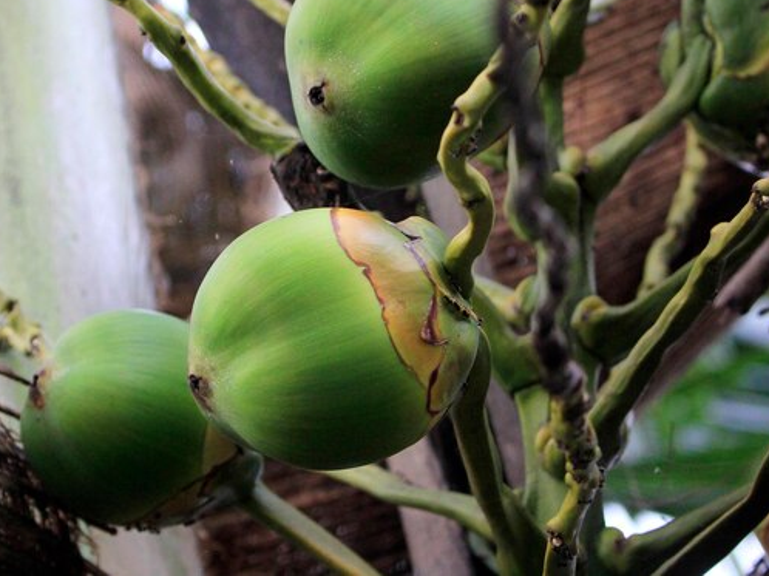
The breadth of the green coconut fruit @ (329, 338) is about 19 cm.
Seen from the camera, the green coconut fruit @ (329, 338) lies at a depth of 145 cm.
